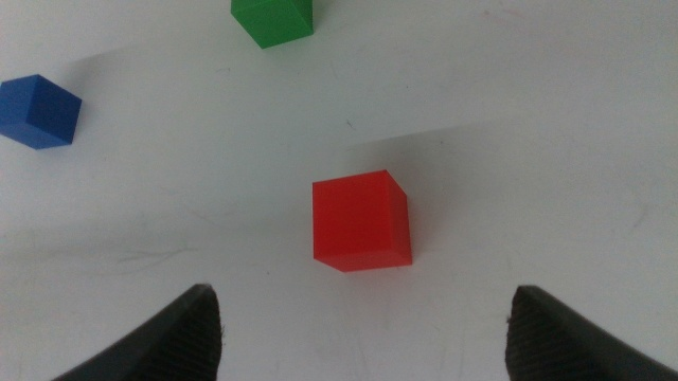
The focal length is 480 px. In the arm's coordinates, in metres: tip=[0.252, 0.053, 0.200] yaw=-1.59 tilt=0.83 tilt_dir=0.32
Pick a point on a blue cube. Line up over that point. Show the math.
Blue cube: pixel (38, 106)
Spot straight below the gripper: (461, 371)
Gap right in the image ≈ -0.354 m
Gap up in the image ≈ 0.236 m
Image right, in the arm's axes = (cos(yaw), sin(yaw)) = (cos(-1.59), sin(-1.59)) = (-0.019, -1.000)
Image up, in the arm's axes = (-sin(yaw), cos(yaw)) = (1.000, -0.019)
Move = gap right · image right + gap up · image up = -0.354 · (-0.019, -1.000) + 0.236 · (1.000, -0.019) = (0.243, 0.350) m
Goal = tip + move = (0.252, 0.053) + (0.243, 0.350) = (0.495, 0.403) m
Distance to move = √(0.243² + 0.350²) = 0.426 m
Already lined up (within 0.02 m)? 0.426 ≥ 0.02, so no
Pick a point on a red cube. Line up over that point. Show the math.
Red cube: pixel (361, 223)
Spot straight below the gripper: (461, 371)
Gap right in the image ≈ -0.038 m
Gap up in the image ≈ 0.075 m
Image right, in the arm's axes = (cos(yaw), sin(yaw)) = (cos(-1.59), sin(-1.59)) = (-0.019, -1.000)
Image up, in the arm's axes = (-sin(yaw), cos(yaw)) = (1.000, -0.019)
Move = gap right · image right + gap up · image up = -0.038 · (-0.019, -1.000) + 0.075 · (1.000, -0.019) = (0.076, 0.037) m
Goal = tip + move = (0.252, 0.053) + (0.076, 0.037) = (0.328, 0.090) m
Distance to move = √(0.076² + 0.037²) = 0.085 m
Already lined up (within 0.02 m)? 0.085 ≥ 0.02, so no
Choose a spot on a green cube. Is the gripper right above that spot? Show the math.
Green cube: pixel (277, 20)
Spot straight below the gripper: (461, 371)
Gap right in the image ≈ -0.115 m
Gap up in the image ≈ 0.272 m
Image right, in the arm's axes = (cos(yaw), sin(yaw)) = (cos(-1.59), sin(-1.59)) = (-0.019, -1.000)
Image up, in the arm's axes = (-sin(yaw), cos(yaw)) = (1.000, -0.019)
Move = gap right · image right + gap up · image up = -0.115 · (-0.019, -1.000) + 0.272 · (1.000, -0.019) = (0.274, 0.110) m
Goal = tip + move = (0.252, 0.053) + (0.274, 0.110) = (0.526, 0.163) m
Distance to move = √(0.274² + 0.110²) = 0.295 m
Lined up (within 0.02 m)? 0.295 ≥ 0.02, so no
